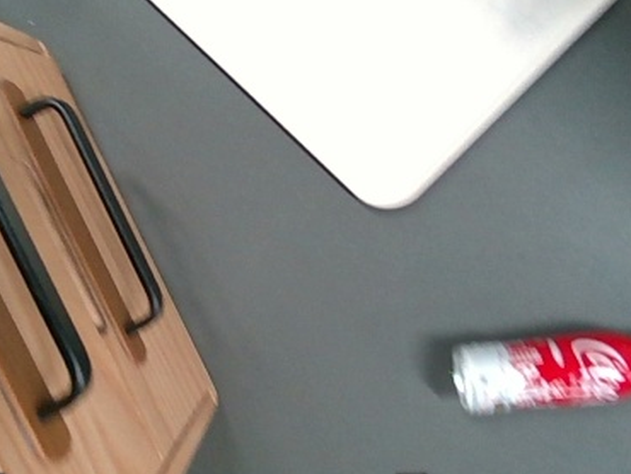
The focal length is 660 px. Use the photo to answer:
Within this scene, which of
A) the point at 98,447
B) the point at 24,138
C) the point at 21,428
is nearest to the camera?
the point at 21,428

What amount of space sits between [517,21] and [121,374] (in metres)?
0.395

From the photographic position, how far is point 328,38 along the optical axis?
0.534 m

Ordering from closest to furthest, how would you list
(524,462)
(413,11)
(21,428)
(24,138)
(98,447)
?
(21,428), (98,447), (24,138), (413,11), (524,462)

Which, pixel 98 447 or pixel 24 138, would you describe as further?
pixel 24 138

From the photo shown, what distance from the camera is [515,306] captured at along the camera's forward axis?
558 millimetres

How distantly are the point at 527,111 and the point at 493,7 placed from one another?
8.4 centimetres

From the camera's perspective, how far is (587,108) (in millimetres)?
538

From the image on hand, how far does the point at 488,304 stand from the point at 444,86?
180mm

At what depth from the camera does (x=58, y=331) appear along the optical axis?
28.0cm

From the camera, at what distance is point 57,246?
0.390m

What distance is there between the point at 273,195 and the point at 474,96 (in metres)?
0.177

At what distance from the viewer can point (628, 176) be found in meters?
0.543

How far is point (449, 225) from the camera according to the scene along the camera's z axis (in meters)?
0.551

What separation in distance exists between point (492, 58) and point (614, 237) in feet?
0.564

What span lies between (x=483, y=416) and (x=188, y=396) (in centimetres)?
25.1

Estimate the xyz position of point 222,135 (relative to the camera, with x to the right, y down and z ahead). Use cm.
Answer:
(-7.8, -8.5, 54.7)

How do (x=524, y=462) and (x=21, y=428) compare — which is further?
(x=524, y=462)

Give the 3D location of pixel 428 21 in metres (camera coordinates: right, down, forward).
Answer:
(0.087, -0.168, 0.531)

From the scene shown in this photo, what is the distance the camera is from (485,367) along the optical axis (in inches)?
20.45

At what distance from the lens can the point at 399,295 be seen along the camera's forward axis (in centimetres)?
55.9

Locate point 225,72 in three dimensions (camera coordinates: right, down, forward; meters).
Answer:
(-0.074, -0.135, 0.540)

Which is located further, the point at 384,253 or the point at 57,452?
the point at 384,253
